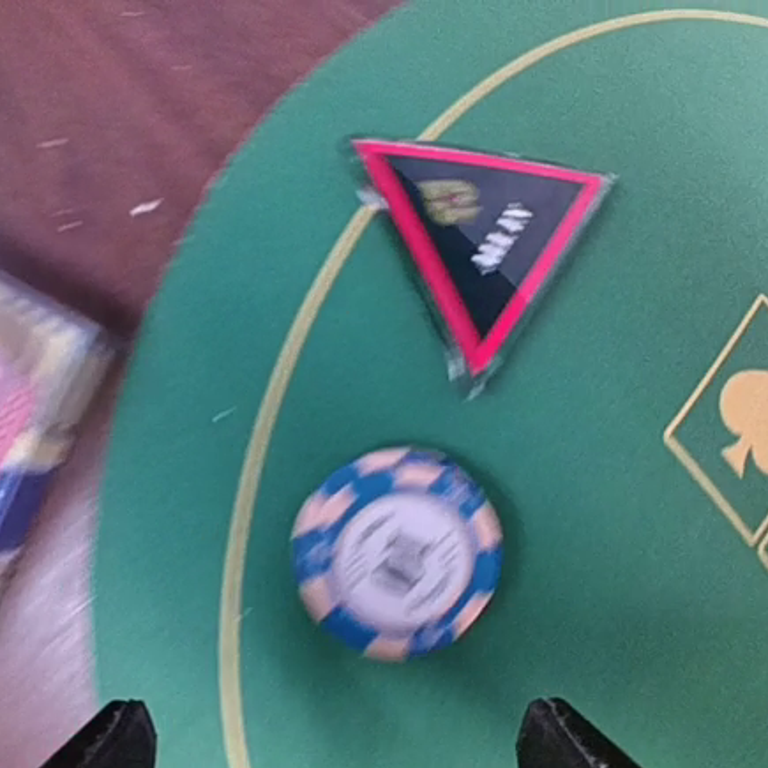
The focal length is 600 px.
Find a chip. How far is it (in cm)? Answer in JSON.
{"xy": [398, 537], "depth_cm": 11.9}
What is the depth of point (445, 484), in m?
0.121
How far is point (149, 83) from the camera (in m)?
0.146
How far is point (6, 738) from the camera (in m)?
0.133
